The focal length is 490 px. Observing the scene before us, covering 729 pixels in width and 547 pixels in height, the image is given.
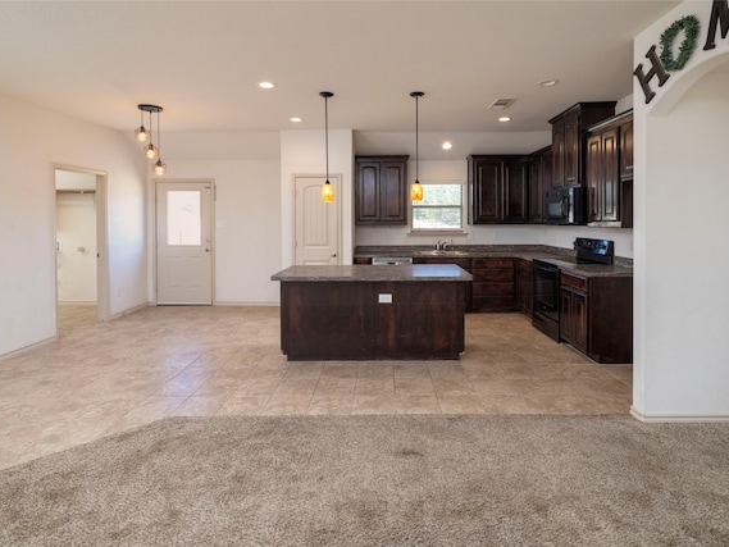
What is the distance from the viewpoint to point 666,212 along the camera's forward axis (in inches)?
120

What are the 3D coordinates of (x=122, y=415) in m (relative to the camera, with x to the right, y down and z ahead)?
(-1.65, 0.97, 3.39)

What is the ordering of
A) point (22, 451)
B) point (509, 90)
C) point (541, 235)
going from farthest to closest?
1. point (541, 235)
2. point (509, 90)
3. point (22, 451)

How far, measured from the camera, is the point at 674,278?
10.1ft

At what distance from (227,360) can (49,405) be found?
1.51 metres

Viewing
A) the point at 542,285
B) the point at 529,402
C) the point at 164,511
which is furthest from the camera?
the point at 542,285

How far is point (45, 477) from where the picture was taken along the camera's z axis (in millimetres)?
2554

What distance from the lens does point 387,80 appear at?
4.35 m

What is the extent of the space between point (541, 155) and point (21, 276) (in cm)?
657

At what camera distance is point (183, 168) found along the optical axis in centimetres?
790

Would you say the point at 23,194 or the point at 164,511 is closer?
the point at 164,511

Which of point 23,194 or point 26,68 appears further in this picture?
point 23,194

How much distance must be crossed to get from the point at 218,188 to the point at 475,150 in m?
4.12

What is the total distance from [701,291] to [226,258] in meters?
6.59

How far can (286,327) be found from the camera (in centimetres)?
465

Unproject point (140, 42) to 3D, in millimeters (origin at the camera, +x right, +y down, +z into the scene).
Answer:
(-1597, -1646, 3532)

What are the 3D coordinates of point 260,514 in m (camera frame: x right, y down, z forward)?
(-0.46, 1.07, 2.19)

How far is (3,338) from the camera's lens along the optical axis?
487 cm

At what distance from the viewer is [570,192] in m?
5.29

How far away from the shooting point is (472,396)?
3660 mm

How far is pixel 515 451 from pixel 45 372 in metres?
4.09

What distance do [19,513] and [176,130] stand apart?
540 cm
